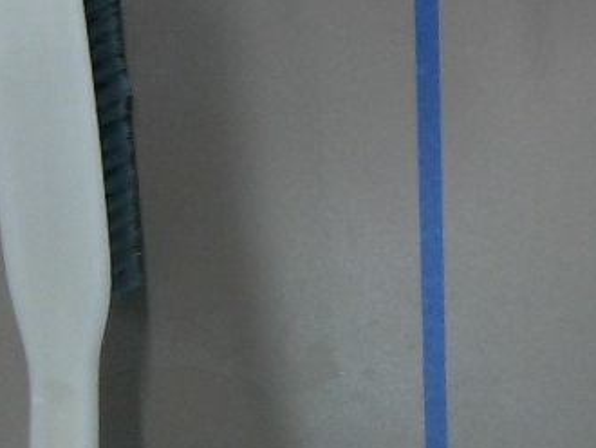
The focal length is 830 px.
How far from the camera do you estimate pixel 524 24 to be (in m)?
0.334

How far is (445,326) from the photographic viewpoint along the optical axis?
367 millimetres

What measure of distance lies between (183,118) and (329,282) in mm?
94

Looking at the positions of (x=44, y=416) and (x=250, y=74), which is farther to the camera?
(x=250, y=74)

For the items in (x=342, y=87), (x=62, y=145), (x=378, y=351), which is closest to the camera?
(x=62, y=145)

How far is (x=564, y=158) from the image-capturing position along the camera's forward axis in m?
0.344

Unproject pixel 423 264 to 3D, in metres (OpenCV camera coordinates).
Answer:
(0.054, 0.018, 0.362)

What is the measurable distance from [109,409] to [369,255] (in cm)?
13.4

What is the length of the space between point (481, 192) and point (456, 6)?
80 millimetres

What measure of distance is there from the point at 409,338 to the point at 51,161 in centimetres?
16.5

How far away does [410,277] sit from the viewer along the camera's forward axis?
36.3 centimetres

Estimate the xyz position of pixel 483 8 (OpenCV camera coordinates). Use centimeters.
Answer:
(7.6, -8.9, 33.4)

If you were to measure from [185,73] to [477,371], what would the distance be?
18.1 cm

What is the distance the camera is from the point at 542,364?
366mm

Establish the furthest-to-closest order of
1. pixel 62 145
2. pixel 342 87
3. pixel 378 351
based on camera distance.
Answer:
pixel 378 351, pixel 342 87, pixel 62 145

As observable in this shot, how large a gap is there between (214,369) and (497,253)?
134mm

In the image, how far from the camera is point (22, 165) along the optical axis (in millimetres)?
313

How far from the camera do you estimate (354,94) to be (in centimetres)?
34.8

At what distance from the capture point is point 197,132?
35.9 cm

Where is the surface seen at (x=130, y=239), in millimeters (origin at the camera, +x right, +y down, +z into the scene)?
(-69, 6, 363)

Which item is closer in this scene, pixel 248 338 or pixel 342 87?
pixel 342 87

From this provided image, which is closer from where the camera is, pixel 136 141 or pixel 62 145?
pixel 62 145

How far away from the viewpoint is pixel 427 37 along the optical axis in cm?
33.9
